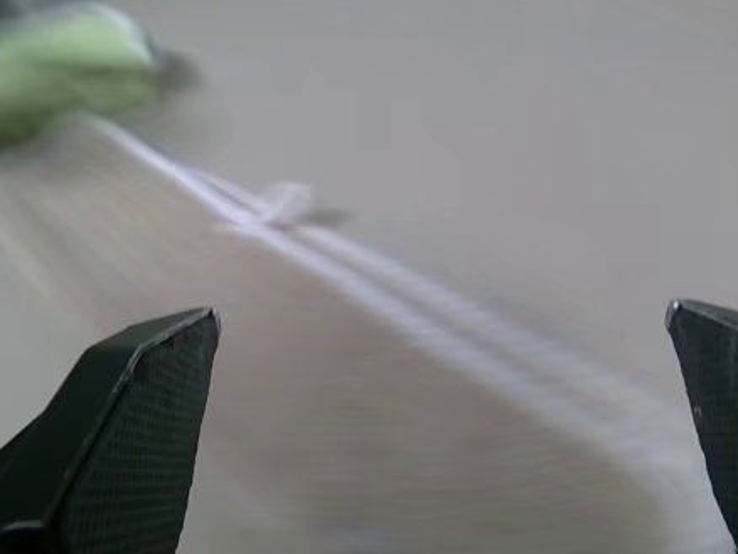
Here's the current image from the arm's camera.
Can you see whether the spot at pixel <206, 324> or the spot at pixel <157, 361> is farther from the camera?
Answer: The spot at pixel <206, 324>.
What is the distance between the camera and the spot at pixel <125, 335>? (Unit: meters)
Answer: 0.082 meters.
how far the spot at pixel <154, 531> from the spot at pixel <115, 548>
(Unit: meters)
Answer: 0.010 meters.
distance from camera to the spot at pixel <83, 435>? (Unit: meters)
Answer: 0.064 meters.
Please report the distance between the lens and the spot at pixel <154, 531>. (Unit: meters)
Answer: 0.077 meters.
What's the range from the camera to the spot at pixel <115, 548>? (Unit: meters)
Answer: 0.067 meters.
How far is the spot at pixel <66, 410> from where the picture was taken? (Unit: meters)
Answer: 0.067 meters.
